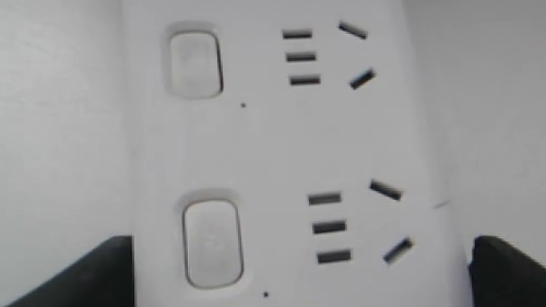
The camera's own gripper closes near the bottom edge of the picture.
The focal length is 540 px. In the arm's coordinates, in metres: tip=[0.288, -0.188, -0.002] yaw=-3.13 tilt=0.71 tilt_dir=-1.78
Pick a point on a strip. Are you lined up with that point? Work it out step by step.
Strip: at (294, 134)
Spot straight below the gripper: (309, 297)
Error right in the image ≈ -0.006 m
Error up in the image ≈ 0.033 m
Image right, in the arm's axes = (cos(yaw), sin(yaw)) = (cos(-3.13), sin(-3.13)) = (-1.000, -0.012)
Image up, in the arm's axes = (-sin(yaw), cos(yaw)) = (0.012, -1.000)
Move = error right × image right + error up × image up = -0.006 × (-1.000, -0.012) + 0.033 × (0.012, -1.000) = (0.006, -0.033) m
New position = tip + move = (0.288, -0.188) + (0.006, -0.033) = (0.294, -0.221) m
Length of the move = √(0.006² + (-0.033)²) = 0.034 m
Lined up (within 0.02 m)? 0.034 ≥ 0.02, so no
